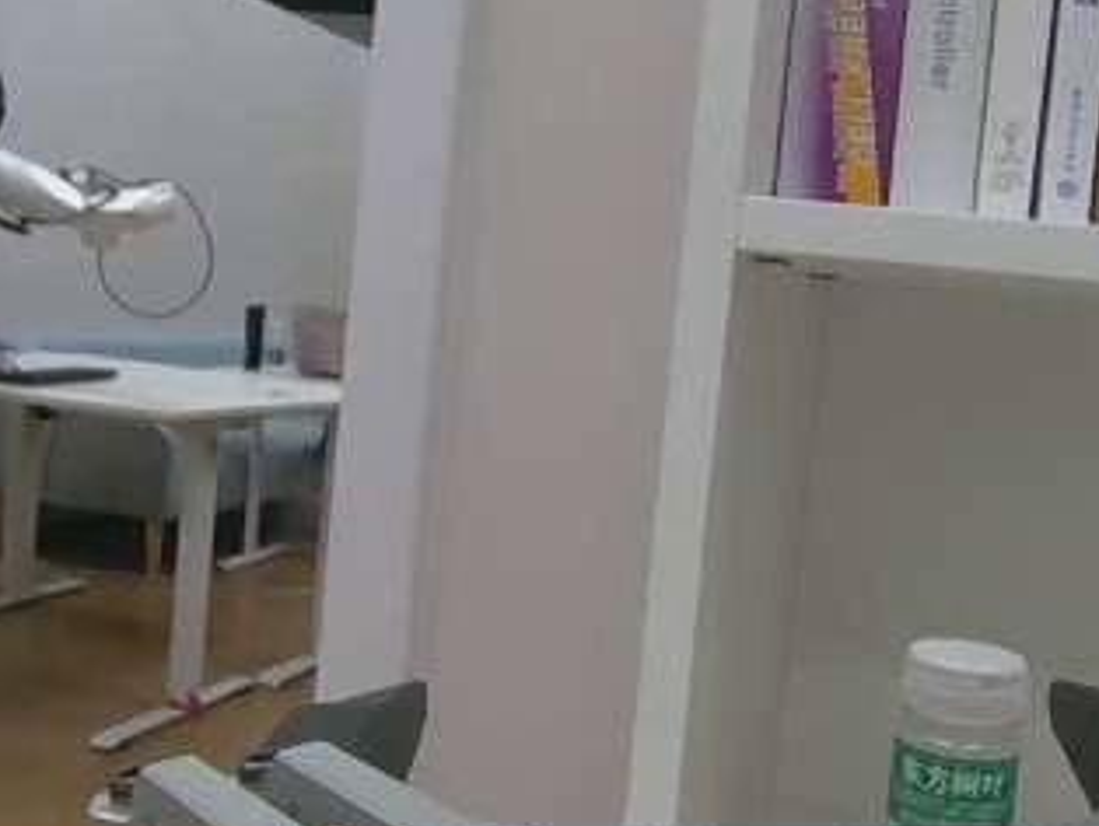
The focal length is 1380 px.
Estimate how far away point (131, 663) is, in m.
3.381
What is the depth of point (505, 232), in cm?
73.7
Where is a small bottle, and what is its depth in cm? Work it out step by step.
Pixel: (964, 691)
Opposite edges: (898, 729), (1023, 744)
Span in the image = √((1023 - 898)² + (744 - 729)²) = 126 px
True span ≈ 4.0 cm
Depth = focal length × true span / span in the image = 1380 × 4.0 / 126 = 43.8 cm
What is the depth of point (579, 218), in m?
0.727
